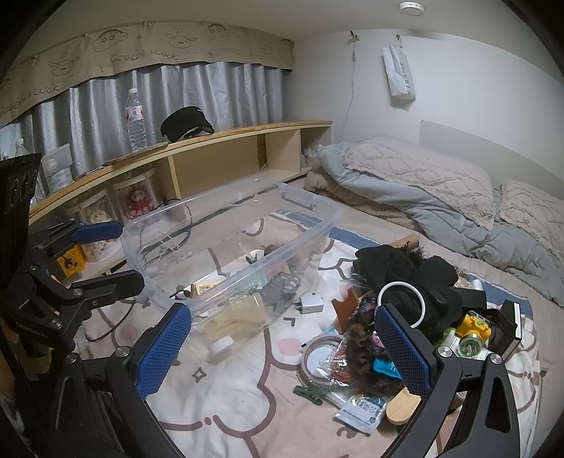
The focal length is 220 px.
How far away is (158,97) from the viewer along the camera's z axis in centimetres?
68.8

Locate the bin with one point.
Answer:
[246, 262]

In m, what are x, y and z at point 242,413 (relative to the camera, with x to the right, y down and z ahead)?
(-0.064, 0.264, 0.256)

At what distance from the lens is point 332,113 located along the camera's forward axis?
1177mm

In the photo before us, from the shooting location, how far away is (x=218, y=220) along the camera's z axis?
522 mm

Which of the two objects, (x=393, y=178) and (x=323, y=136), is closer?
(x=393, y=178)

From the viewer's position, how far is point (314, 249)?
0.40m

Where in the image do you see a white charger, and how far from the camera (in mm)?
(311, 303), 446 mm

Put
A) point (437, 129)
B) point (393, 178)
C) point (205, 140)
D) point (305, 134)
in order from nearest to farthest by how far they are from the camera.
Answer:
1. point (205, 140)
2. point (393, 178)
3. point (437, 129)
4. point (305, 134)

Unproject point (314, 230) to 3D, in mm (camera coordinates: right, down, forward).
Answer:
(50, -19, 350)

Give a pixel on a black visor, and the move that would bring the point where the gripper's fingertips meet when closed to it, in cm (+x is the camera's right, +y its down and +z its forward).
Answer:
(185, 123), offset (-33.0, -43.7, 47.2)

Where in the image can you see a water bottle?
(136, 119)

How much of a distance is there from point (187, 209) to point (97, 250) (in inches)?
17.46

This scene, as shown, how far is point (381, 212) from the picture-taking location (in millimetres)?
799

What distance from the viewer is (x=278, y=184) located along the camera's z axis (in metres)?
0.52

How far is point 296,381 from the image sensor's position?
30.7 centimetres

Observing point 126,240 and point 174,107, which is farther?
point 174,107

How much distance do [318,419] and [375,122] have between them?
4.366 feet

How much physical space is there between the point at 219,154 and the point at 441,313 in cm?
108.5

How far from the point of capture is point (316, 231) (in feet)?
1.15

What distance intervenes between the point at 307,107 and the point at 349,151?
0.64 meters
